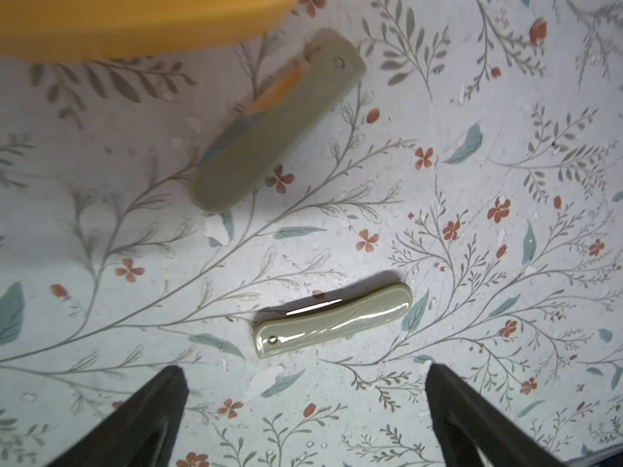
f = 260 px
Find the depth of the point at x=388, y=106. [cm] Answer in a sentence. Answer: The point at x=388, y=106 sits 13.2 centimetres from the camera.
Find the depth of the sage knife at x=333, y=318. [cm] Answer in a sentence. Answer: The sage knife at x=333, y=318 sits 16.0 centimetres from the camera.
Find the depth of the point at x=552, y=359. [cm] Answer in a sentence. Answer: The point at x=552, y=359 sits 21.7 centimetres from the camera.
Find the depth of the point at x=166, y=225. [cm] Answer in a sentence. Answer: The point at x=166, y=225 sits 12.6 centimetres from the camera.
